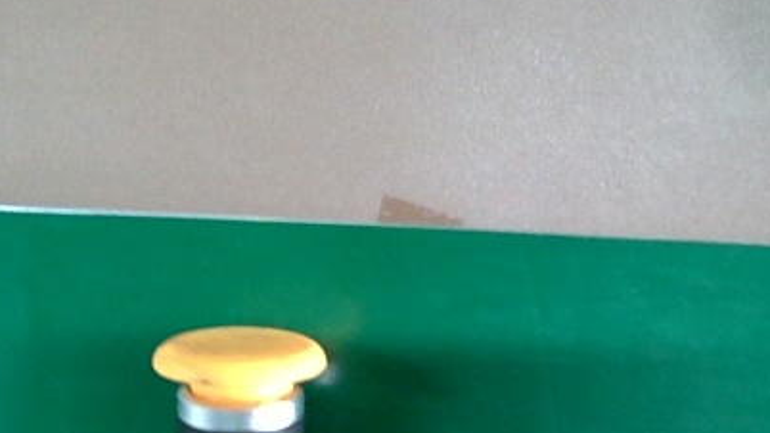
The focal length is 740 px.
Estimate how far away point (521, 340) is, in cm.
18.5
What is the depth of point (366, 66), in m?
0.253
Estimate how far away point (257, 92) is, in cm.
25.7
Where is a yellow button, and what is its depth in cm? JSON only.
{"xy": [232, 366], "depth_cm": 16.4}
